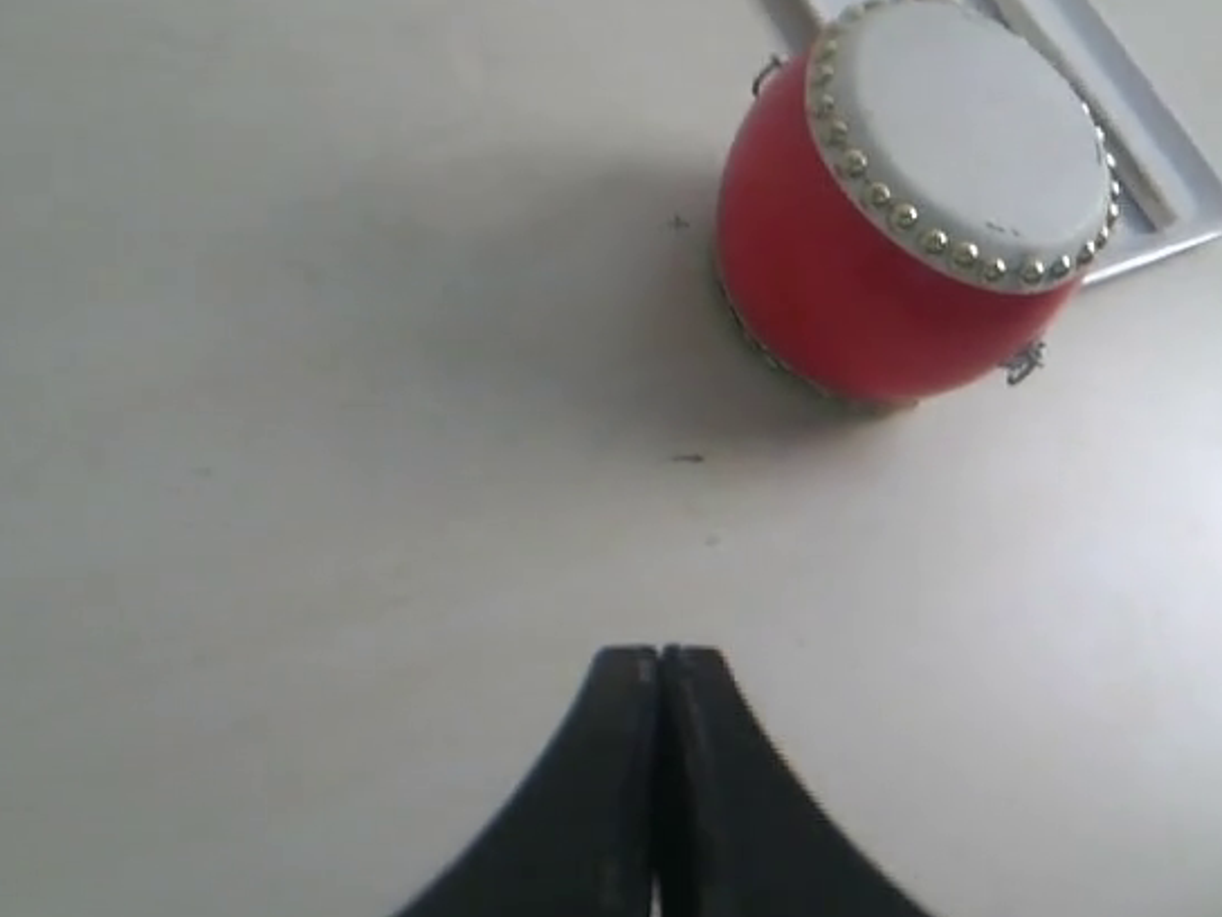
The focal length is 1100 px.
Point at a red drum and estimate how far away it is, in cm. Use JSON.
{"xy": [919, 196], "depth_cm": 35.3}
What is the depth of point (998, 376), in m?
0.475
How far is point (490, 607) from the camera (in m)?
0.353
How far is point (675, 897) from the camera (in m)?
0.095
